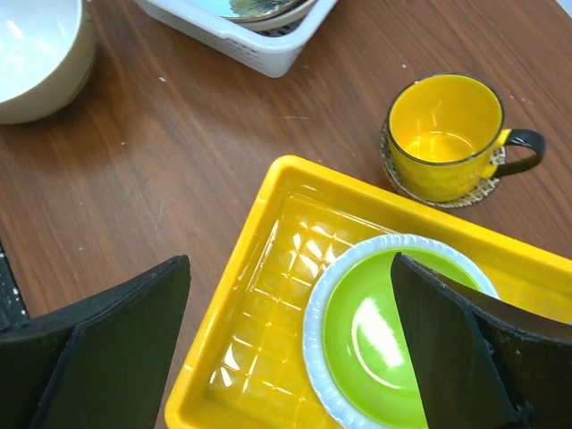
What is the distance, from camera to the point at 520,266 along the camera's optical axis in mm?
319

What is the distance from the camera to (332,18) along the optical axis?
1.391 feet

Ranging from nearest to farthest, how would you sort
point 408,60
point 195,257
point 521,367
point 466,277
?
point 521,367, point 466,277, point 195,257, point 408,60

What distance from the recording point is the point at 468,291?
99mm

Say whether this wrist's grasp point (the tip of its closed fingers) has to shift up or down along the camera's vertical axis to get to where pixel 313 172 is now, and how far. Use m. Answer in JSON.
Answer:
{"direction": "up", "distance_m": 0.060}

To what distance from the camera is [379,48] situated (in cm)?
41.5

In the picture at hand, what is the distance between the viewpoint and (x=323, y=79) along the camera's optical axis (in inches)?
15.94

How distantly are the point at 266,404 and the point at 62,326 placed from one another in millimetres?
293

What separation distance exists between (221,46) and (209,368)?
0.330 metres

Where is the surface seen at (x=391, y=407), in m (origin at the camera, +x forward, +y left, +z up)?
(0.291, -0.082, -0.156)

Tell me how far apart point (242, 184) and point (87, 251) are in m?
0.174

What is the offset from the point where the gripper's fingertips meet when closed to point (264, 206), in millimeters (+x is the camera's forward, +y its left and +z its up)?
(156, 24, 30)

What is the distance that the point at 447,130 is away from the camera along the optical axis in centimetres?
32.5

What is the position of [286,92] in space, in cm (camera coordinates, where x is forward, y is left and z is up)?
(40.1, 0.8, 14.5)

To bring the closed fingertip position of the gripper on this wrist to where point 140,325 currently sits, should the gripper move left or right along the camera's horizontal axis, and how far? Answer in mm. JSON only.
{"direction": "left", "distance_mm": 43}

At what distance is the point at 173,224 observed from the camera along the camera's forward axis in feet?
1.198

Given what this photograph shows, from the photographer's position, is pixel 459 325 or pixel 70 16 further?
pixel 70 16

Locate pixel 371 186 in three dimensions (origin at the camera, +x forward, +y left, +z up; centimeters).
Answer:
(31.1, -6.9, 3.0)

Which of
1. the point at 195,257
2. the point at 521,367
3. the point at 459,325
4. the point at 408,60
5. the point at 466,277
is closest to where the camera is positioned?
the point at 521,367

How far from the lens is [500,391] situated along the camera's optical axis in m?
0.072

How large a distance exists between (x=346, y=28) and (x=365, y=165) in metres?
0.178

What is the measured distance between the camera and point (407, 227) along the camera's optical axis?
0.336 meters

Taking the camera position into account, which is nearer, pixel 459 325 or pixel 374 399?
pixel 459 325

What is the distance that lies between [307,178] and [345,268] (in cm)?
8.9

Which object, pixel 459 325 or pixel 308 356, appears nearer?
pixel 459 325

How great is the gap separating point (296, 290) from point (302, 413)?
4.43 inches

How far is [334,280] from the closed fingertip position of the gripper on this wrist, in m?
0.174
